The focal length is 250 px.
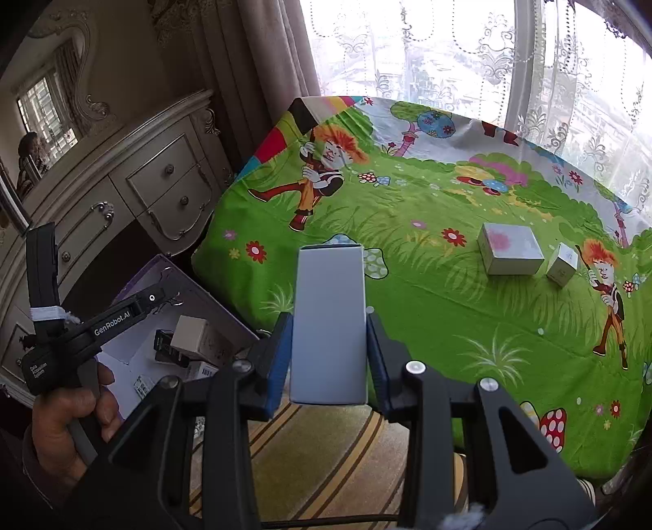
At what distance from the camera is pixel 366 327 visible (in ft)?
0.365

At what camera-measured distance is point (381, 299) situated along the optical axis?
287mm

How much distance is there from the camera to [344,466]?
12.9 centimetres

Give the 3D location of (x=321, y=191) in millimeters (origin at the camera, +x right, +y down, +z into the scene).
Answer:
(-15, -109, 435)

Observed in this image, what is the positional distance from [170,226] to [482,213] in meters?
0.747

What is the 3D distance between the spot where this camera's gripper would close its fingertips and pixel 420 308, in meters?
0.179

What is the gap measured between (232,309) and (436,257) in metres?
0.282

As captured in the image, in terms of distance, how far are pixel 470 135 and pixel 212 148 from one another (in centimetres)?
71.3

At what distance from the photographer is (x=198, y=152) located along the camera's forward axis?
61.8 centimetres

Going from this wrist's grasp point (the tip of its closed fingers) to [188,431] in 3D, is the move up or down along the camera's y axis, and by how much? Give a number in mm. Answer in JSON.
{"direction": "down", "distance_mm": 22}

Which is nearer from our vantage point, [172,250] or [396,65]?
[396,65]

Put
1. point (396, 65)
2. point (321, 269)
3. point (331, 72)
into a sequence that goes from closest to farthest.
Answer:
point (321, 269), point (396, 65), point (331, 72)

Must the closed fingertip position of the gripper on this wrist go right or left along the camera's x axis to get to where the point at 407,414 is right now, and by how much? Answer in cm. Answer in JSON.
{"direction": "right", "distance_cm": 2.3}

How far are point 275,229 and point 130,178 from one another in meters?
0.441

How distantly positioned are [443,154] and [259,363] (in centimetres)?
56.5

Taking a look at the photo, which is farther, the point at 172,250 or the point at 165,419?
the point at 172,250

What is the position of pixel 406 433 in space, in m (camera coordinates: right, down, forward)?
(0.064, 0.151, 0.162)

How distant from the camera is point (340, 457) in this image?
136 millimetres

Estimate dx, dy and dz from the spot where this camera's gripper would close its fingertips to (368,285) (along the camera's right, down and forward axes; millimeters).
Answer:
(46, 3, 171)

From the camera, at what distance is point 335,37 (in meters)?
0.543

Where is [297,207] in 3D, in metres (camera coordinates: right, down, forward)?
(-0.054, -0.075, 0.408)

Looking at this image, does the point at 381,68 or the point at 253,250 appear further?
the point at 381,68

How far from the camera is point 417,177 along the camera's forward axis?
0.444 metres

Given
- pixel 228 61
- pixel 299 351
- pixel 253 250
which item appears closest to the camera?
pixel 299 351

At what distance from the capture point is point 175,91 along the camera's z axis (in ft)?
2.405

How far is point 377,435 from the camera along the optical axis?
157mm
